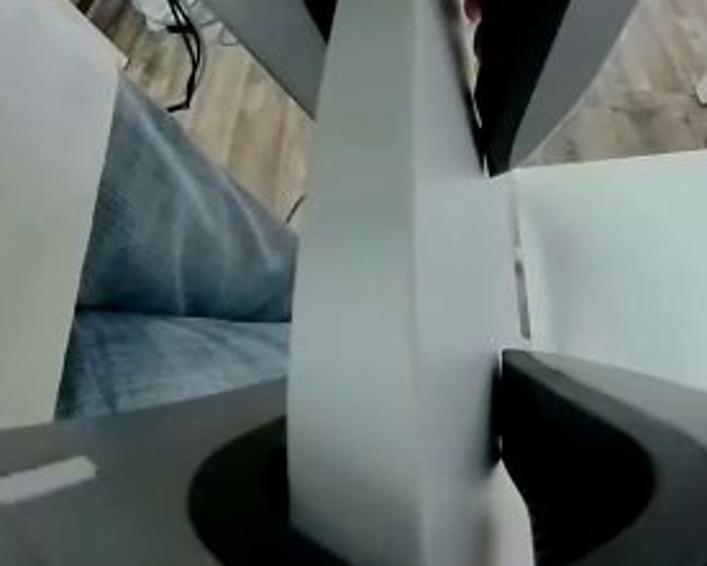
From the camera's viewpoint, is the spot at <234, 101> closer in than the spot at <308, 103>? no
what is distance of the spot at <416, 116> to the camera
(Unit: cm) 6.2 centimeters
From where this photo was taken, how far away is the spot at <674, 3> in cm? 68.7 centimeters
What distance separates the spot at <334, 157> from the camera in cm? 6.6 centimeters
